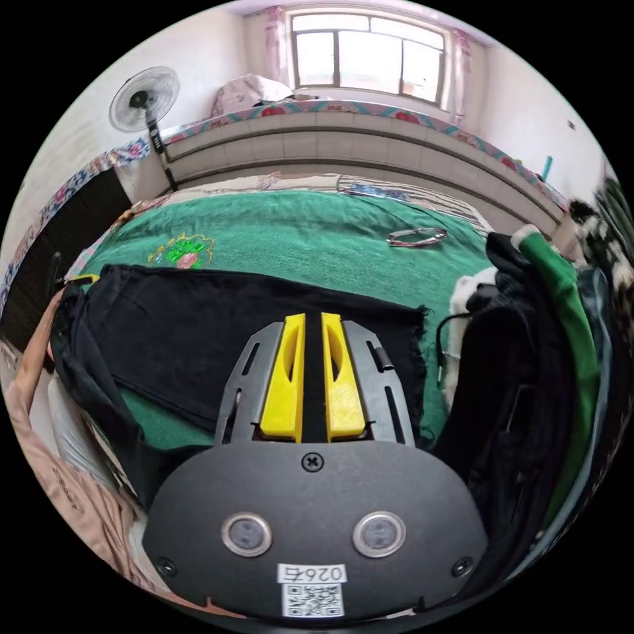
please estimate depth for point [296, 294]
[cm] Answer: 33.0
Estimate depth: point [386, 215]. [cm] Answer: 45.6
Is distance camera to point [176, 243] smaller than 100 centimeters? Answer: yes
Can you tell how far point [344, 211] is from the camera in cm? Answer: 46.6
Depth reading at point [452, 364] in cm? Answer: 25.4
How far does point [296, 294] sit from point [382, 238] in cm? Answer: 28.4
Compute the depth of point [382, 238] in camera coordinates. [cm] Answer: 43.8
